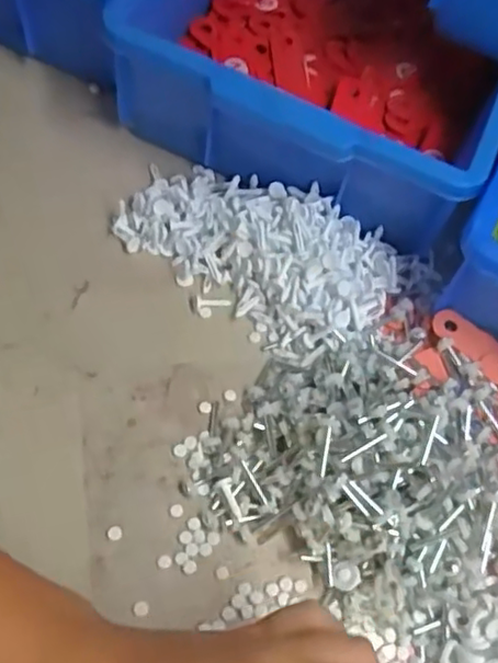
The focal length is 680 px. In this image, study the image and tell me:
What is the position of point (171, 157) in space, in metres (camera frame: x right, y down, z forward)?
(-0.053, -0.119, 0.493)

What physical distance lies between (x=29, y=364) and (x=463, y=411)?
0.837 feet

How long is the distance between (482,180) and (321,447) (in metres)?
0.177

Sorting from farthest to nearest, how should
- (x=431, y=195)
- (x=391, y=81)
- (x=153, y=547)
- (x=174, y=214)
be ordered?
(x=391, y=81), (x=174, y=214), (x=431, y=195), (x=153, y=547)

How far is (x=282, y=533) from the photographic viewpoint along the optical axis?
0.376m

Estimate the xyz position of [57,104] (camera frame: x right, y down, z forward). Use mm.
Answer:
(-135, -159, 509)

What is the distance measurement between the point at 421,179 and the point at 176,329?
17.3 centimetres

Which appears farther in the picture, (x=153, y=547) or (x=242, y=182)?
(x=242, y=182)

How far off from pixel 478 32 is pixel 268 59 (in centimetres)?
14.8

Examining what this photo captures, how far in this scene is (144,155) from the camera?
19.38 inches

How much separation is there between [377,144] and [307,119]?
0.042 m

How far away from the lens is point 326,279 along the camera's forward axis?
43.2cm

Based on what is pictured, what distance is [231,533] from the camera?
14.71 inches

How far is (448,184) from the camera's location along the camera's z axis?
15.74 inches

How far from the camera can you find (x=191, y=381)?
0.418m

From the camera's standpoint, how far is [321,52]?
517 mm

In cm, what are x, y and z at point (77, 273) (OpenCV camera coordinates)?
(-10.9, -3.5, 44.5)

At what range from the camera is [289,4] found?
554mm

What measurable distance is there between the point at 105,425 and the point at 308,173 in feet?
0.671

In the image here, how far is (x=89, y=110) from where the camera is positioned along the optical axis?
0.509 m

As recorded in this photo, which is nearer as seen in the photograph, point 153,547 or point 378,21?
point 153,547

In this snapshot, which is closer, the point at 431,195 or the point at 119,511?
the point at 119,511

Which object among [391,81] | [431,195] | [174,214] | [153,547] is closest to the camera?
[153,547]
